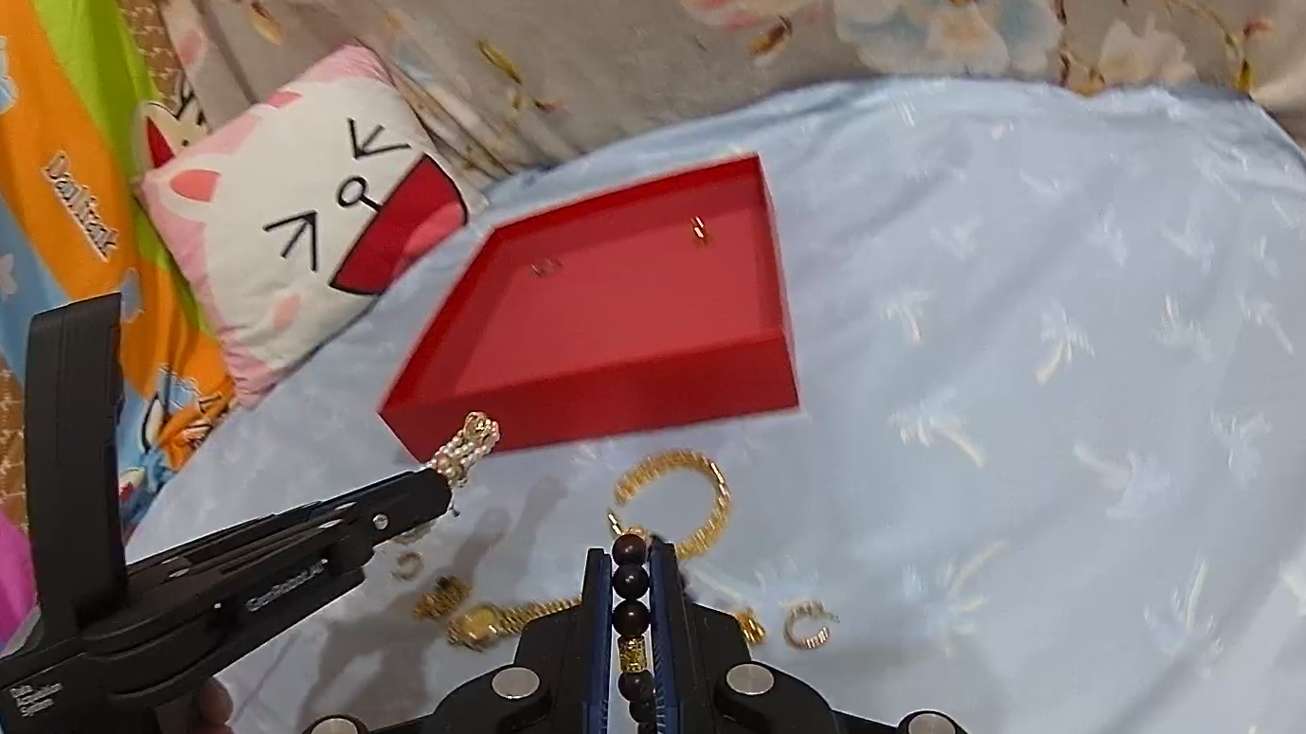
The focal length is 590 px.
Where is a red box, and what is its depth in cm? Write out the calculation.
Position in the image: (593, 318)
Opposite edges: (421, 338), (781, 280)
Size in the image = sqrt((781 - 421)^2 + (338 - 280)^2) = 365 px
Real size: about 25.1 cm
Distance = focal length * real size / size in the image = 590 * 25.1 / 365 = 40.6 cm
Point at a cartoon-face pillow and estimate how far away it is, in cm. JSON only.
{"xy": [304, 207], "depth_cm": 52.9}
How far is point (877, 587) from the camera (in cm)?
20.8
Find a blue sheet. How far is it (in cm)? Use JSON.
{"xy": [1078, 486], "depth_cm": 19.7}
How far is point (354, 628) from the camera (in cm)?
28.4
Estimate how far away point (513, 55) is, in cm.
54.4
